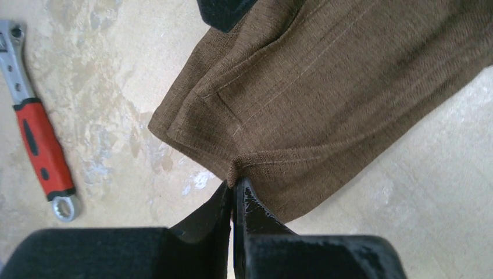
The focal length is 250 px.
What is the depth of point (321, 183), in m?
0.177
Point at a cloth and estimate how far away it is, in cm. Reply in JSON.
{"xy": [302, 89], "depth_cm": 17.0}
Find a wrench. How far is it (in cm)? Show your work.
Pixel: (43, 148)
Opposite edges: (18, 125), (47, 117)
Apparent span = sqrt((47 - 18)**2 + (125 - 117)**2) = 30 px
True span ~ 2.9 cm
Depth = focal length * true span / apparent span = 250 * 2.9 / 30 = 24.2 cm
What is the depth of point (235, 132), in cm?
19.0
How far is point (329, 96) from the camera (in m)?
0.166
